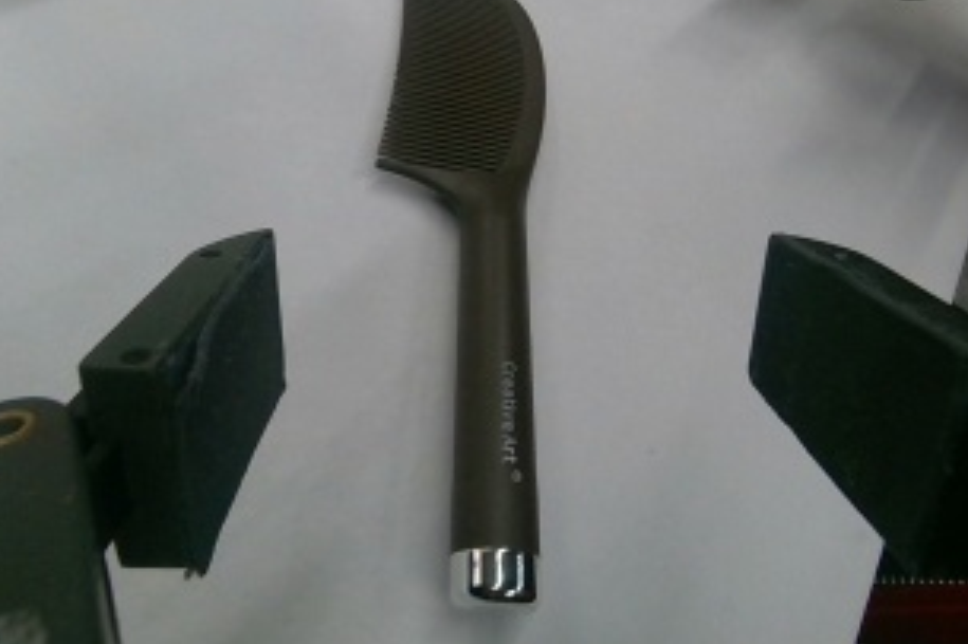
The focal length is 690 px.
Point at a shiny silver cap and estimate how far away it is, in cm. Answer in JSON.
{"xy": [496, 569], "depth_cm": 13.5}
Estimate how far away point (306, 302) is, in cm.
17.7
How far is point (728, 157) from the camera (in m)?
0.261
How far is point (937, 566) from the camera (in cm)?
7.3
